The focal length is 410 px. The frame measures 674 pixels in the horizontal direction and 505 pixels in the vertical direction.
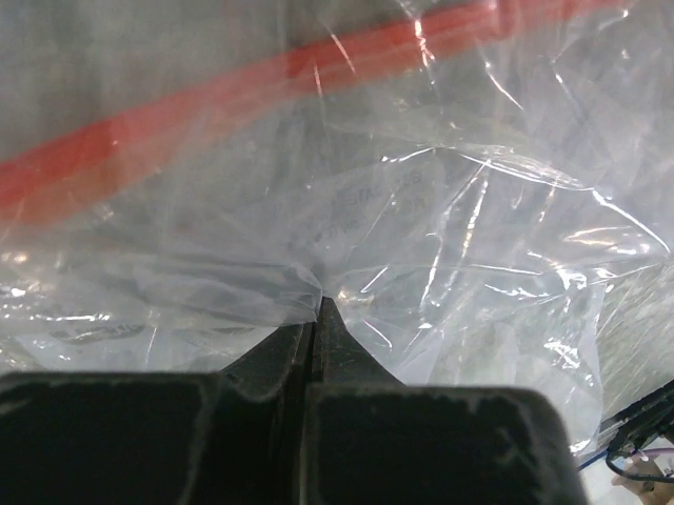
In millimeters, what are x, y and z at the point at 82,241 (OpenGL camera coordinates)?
(-71, 4, -115)

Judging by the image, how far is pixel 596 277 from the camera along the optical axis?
0.799 ft

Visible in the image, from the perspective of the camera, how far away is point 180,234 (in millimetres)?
127

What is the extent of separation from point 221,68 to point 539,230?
16.4 centimetres

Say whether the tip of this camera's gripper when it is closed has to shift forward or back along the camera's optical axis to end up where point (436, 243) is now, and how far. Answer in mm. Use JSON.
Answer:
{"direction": "forward", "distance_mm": 28}

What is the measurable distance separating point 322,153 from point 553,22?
91 mm

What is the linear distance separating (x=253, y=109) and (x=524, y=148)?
0.114 m

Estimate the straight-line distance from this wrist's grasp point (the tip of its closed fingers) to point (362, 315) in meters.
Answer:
0.040

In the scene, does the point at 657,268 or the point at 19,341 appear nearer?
the point at 19,341

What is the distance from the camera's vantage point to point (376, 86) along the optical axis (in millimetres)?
125

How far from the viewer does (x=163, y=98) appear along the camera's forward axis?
0.321 feet

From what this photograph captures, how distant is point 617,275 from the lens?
25.4 centimetres

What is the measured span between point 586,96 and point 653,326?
26.1 cm

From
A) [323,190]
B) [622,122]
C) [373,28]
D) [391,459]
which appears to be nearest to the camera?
[391,459]

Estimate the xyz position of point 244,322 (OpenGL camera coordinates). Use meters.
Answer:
(-0.035, -0.026, -0.158)

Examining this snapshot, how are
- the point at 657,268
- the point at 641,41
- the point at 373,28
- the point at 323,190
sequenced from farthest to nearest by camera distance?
the point at 657,268
the point at 641,41
the point at 323,190
the point at 373,28

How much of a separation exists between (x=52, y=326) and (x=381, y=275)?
12.0 cm

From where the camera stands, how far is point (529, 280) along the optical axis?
0.217m

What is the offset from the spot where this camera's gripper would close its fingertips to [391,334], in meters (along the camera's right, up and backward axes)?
(0.026, -0.020, -0.052)

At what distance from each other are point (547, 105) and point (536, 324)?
0.133m

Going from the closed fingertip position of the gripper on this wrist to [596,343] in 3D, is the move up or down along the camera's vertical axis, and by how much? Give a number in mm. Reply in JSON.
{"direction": "down", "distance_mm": 46}

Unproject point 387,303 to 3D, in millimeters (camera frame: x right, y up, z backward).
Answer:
(23, -22, -190)

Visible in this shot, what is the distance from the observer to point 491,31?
0.128 m

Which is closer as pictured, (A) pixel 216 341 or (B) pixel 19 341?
(B) pixel 19 341

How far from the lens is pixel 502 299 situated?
215mm

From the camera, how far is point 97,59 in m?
0.088

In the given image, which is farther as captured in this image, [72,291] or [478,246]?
[478,246]
